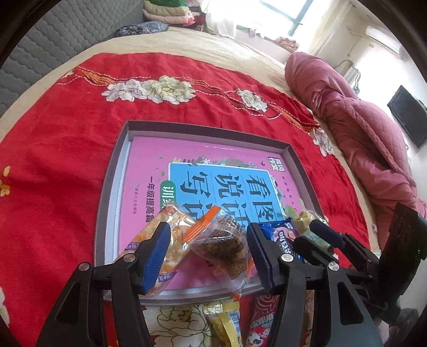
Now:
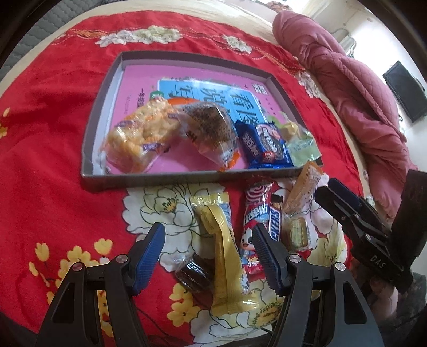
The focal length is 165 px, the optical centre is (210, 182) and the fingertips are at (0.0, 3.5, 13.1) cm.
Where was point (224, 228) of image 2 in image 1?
[233, 337]
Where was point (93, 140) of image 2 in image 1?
[104, 246]
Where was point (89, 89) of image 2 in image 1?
[92, 173]
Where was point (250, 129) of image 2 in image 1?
[266, 233]
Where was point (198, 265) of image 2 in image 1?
out of view
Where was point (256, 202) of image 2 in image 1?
[264, 312]
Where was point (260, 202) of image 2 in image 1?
[268, 311]
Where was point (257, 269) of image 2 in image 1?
out of view
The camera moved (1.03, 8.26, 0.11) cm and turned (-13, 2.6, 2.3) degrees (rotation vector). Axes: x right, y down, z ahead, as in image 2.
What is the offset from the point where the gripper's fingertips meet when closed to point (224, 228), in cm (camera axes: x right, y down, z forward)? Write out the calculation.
Match in image 1: (233, 337)
Lens distortion: too large to triangulate
Estimated depth ≈ 13.3 cm
Right of the camera = (x − centre x) × depth ÷ focal length = (224 − 210) × 13.3 ÷ 165 = 1.1 cm
Down from the camera = (y − centre y) × depth ÷ focal length = (228 − 182) × 13.3 ÷ 165 = 3.7 cm
From the fingertips = (right, down, depth) − fingertips = (1.1, 3.7, 13.3) − (0.0, 3.5, 13.1) = (1.1, 0.2, 0.2) cm
Between the fingers? yes
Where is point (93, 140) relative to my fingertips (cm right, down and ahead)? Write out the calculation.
Match in image 1: (104, 246)
Lens distortion: too large to triangulate
Estimated depth ≈ 12.9 cm
Right of the camera ≈ -11.5 cm
Down from the camera ≈ -4.2 cm
From the fingertips = (right, down, depth) − fingertips = (-11.5, -4.2, 12.9) − (0.0, 3.5, 13.1) = (-11.5, -7.7, -0.2) cm
Between the fingers? no
